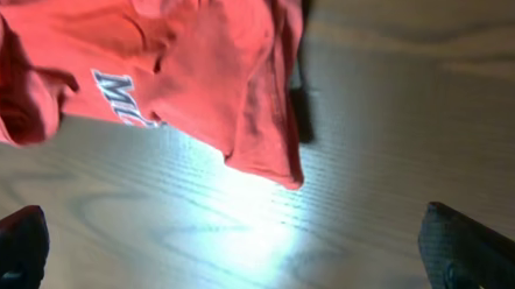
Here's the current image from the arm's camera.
(1) From the jaws, how far left or right is the fabric @ (51, 12)? Report lengths in millimeters. Tell me briefly.
Solution: To line the gripper up with the fabric @ (51, 12), it needs to move 153 millimetres left.
(2) How far in front of the end effector tip, along its axis, is the fabric @ (51, 12)? Report lengths in millimeters. Tell me briefly.
Solution: The gripper's remaining advance to be level with the fabric @ (51, 12) is 246 millimetres.
